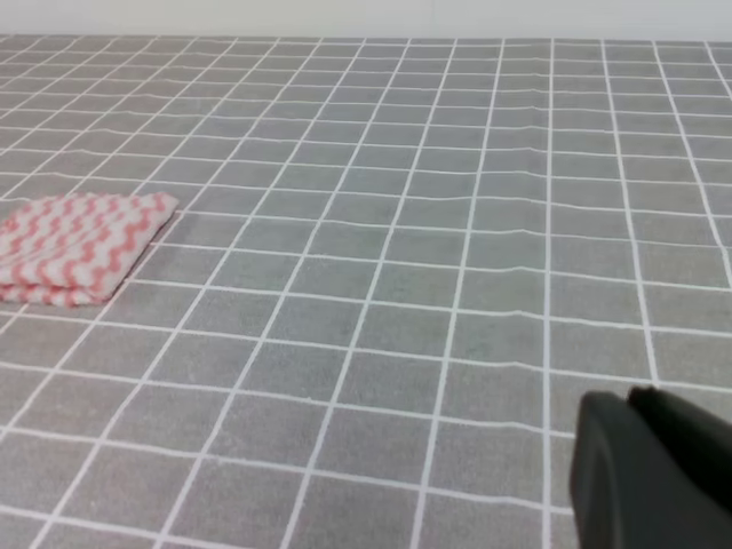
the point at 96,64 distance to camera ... 0.692 metres.
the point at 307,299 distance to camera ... 0.373 metres.
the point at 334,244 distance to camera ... 0.414 metres.
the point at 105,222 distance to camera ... 0.410 metres.
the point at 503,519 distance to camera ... 0.260 metres.
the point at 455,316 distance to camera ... 0.355 metres.
